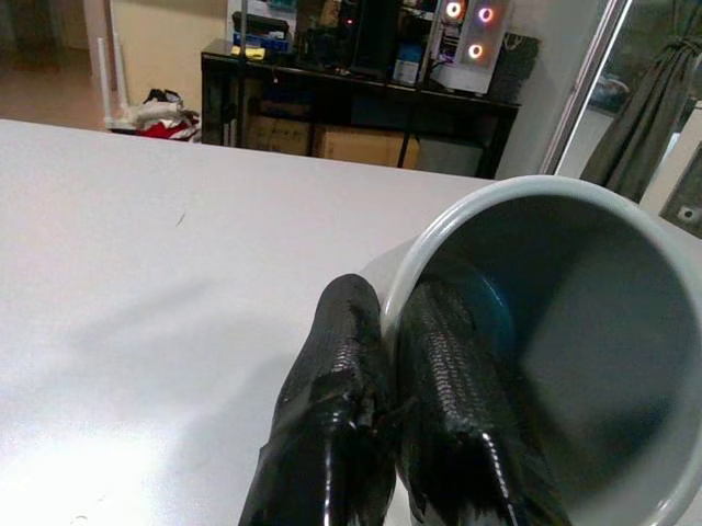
closest to cam between the surface at x=396, y=339 and the pale grey mug at x=569, y=328? The surface at x=396, y=339
Let me know the depth of the surface at x=636, y=254. 9.4 centimetres
Tell me how far it is between the surface at x=233, y=219 and the pale grey mug at x=569, y=328. 38.4 centimetres
Is the surface at x=637, y=115 at a shallower depth than the surface at x=233, y=219? No
Could you estimate how far the surface at x=199, y=418 is from the camera? 24.2 centimetres
Compute the depth of the surface at x=675, y=343 in camera coordinates. 9.1 centimetres
dist the surface at x=675, y=343 to the surface at x=199, y=418? 22.3 centimetres
I'd like the distance from the camera to the surface at x=546, y=296. 13.0 centimetres
